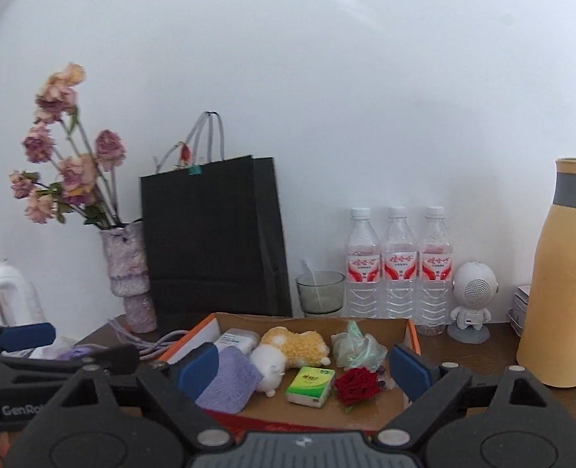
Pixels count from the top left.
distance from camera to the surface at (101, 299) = 76cm
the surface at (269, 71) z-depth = 53cm
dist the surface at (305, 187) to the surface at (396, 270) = 22cm
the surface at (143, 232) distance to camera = 54cm
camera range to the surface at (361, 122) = 50cm
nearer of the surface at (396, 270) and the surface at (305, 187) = the surface at (396, 270)
